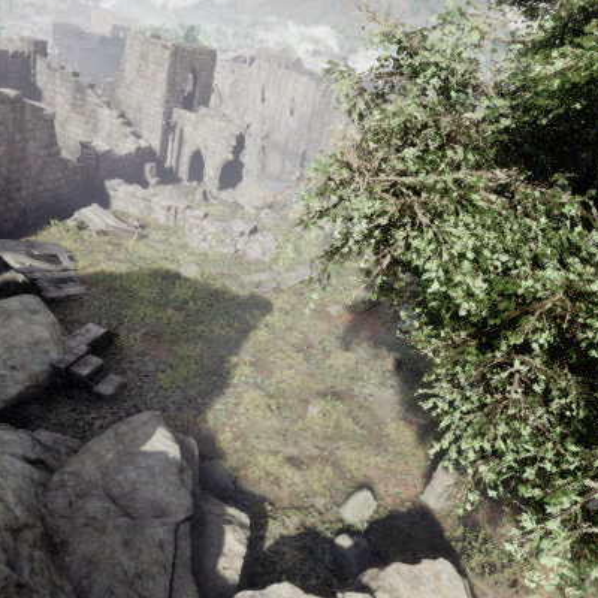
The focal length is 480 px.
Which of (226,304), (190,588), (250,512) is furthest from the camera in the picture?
(226,304)

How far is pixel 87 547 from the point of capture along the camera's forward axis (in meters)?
8.56

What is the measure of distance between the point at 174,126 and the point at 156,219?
35.8 ft

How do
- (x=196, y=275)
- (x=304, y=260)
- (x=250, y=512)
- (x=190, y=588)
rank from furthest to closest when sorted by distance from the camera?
(x=304, y=260) > (x=196, y=275) > (x=250, y=512) > (x=190, y=588)

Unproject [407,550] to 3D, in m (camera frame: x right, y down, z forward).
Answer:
(2.51, 5.82, 11.74)

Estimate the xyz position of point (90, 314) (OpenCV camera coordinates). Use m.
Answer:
(-8.01, 0.55, 18.17)

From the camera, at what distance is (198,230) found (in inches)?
1027

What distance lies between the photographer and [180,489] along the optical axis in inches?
406

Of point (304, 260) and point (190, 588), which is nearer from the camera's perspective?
point (190, 588)

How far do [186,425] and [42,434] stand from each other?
371 cm

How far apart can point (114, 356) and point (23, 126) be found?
43.7ft

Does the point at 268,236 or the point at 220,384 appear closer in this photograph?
the point at 220,384

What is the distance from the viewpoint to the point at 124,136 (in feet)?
104

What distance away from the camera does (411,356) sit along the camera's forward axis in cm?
1939

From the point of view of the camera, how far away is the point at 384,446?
1472cm

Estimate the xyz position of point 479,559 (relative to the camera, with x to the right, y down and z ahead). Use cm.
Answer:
(415, 598, 1173)

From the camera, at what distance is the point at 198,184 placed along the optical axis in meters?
38.8

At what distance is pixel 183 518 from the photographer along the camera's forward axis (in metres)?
9.72

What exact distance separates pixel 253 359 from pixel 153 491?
7.67 m

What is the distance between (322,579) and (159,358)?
8786 millimetres

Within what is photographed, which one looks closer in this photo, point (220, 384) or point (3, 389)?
point (3, 389)

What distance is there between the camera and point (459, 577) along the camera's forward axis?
28.8 feet

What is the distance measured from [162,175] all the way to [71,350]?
81.8ft
